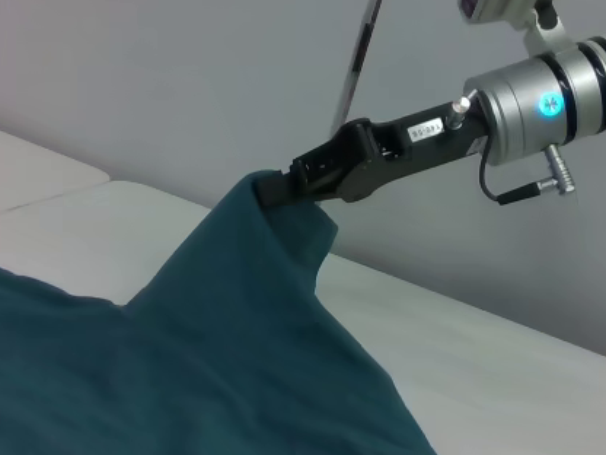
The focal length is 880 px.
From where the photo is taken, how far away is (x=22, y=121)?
2.845 feet

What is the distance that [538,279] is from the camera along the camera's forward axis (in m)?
0.757

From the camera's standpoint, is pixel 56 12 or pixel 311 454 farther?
pixel 56 12

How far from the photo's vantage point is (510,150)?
499mm

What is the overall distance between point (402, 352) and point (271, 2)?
32.8cm

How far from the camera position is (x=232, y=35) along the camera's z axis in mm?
781

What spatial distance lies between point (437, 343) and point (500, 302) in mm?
132

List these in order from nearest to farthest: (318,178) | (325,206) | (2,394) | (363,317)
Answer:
(2,394), (318,178), (363,317), (325,206)

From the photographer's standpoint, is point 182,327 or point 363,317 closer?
point 182,327

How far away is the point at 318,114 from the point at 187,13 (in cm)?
14.8

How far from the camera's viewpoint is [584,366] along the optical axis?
0.703m

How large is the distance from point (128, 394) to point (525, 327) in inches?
16.21

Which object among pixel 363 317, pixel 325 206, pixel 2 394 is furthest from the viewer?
pixel 325 206

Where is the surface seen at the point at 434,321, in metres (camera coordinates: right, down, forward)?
(0.105, 0.075, 0.707)

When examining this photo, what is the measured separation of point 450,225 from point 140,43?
0.325 m

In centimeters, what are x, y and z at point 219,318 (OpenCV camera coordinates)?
(-4.9, 5.4, 52.2)

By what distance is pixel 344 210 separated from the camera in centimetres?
78.9

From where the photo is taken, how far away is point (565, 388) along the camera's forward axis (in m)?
0.647

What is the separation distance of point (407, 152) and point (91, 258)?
251 millimetres

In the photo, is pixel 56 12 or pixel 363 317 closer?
pixel 363 317

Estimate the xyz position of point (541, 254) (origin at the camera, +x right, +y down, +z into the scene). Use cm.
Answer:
(20.0, 2.3, 75.1)

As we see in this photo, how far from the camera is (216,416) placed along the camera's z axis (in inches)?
17.67

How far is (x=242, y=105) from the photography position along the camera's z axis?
2.602ft
